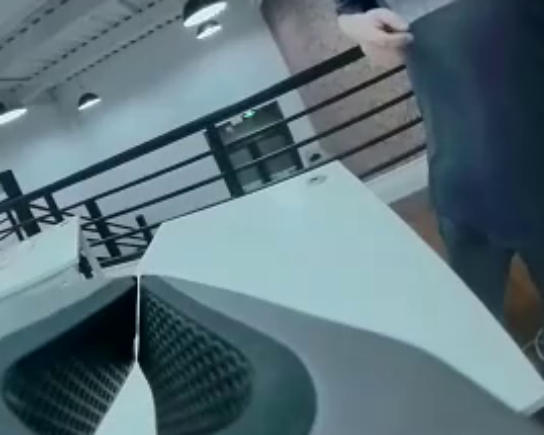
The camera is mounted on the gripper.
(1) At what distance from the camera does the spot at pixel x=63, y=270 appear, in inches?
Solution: about 36.4 in
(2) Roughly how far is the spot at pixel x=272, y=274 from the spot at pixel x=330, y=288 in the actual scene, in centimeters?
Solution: about 12.0 cm
